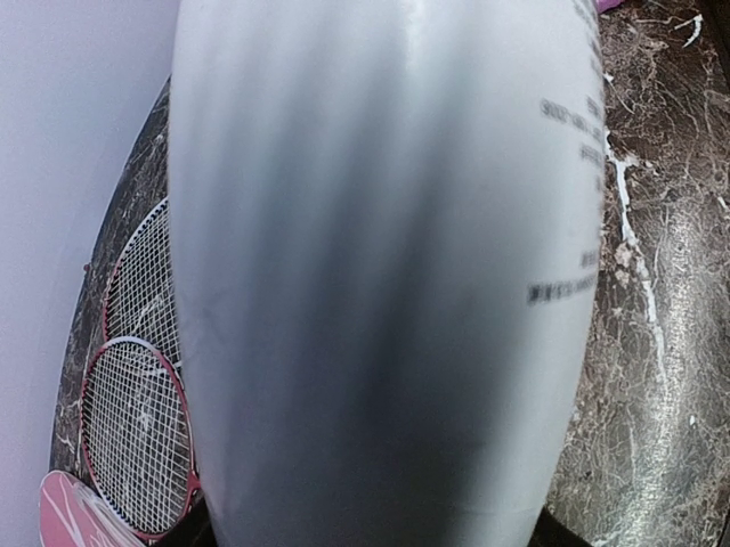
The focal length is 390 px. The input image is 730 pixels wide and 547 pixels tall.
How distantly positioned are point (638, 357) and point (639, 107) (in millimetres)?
169

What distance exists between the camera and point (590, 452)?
0.170m

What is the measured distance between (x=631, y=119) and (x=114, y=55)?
67.0 cm

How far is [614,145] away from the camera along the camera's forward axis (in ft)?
0.680

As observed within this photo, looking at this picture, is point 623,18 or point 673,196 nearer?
point 673,196

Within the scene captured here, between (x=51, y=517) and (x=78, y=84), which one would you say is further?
(x=78, y=84)

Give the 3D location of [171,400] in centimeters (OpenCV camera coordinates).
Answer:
(-16.6, 11.4, 31.6)

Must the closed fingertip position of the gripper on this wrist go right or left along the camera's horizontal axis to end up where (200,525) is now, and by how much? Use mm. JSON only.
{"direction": "left", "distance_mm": 32}

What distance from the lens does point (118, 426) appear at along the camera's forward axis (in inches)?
13.70

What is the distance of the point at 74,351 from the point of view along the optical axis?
1.420ft

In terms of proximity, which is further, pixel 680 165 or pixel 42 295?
pixel 42 295

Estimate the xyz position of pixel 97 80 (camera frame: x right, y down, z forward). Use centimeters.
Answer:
(-39.3, -29.8, 45.6)

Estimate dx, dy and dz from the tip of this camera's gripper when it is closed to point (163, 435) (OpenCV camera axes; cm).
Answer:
(-17.8, 9.4, 21.7)

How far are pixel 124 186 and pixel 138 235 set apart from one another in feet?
0.413

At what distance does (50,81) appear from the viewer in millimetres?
392

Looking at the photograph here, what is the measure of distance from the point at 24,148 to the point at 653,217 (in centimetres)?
67.6

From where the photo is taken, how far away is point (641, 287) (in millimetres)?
180

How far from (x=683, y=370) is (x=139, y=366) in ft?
1.452

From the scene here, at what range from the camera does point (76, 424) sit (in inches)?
15.42

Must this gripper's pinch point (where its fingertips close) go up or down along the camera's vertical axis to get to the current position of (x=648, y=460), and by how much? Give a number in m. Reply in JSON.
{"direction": "down", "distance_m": 0.046}

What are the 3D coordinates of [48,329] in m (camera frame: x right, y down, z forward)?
(-0.448, 0.080, 0.447)

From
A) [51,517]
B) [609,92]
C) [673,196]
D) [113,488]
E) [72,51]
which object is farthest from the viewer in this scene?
[72,51]

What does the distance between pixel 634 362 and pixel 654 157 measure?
0.131 meters

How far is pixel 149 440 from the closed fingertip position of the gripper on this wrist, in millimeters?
318

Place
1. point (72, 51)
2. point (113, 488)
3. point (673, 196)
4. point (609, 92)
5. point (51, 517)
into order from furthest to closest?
point (72, 51) > point (51, 517) > point (113, 488) > point (609, 92) > point (673, 196)

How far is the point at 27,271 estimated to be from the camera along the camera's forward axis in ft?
1.358

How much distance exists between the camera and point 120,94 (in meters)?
0.496
